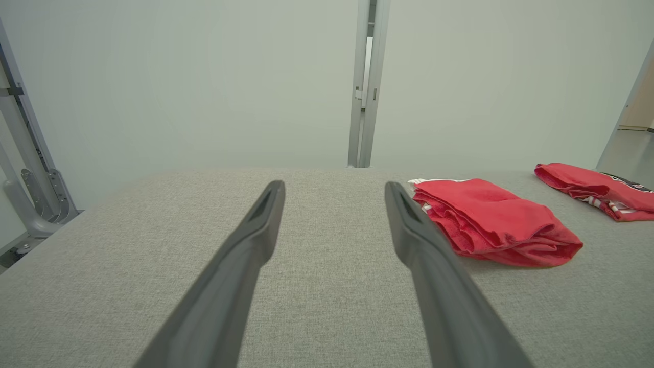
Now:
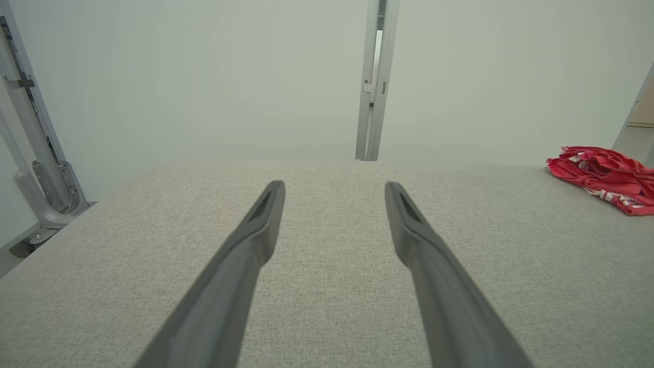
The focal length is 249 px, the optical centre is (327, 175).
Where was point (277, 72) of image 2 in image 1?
[268, 79]
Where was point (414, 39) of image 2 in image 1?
[403, 46]
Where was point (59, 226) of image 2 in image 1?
[46, 235]
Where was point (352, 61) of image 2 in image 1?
[342, 68]
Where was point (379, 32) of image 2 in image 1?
[369, 39]
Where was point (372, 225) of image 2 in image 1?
[357, 235]
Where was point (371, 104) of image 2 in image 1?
[362, 110]
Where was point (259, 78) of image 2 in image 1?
[250, 86]
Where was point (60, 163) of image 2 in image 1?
[49, 171]
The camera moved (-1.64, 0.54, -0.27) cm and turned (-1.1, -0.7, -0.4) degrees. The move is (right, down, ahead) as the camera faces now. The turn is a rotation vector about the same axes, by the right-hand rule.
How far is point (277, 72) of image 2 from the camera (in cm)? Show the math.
Same point in image 1: (268, 79)
Lens distortion: small
Without the rotation = (268, 79) rotated by (1.1, 0.7, 0.4) degrees = (271, 73)
Disparity in x = 271 - 277 = -6 px, too small to triangulate
Estimated depth ~ 74.3 cm
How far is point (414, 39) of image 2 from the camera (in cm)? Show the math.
Same point in image 1: (403, 46)
Lens distortion: small
Without the rotation = (403, 46) rotated by (1.1, 0.7, 0.4) degrees = (408, 40)
Disparity in x = 408 - 414 = -6 px, too small to triangulate
Estimated depth ~ 70.9 cm
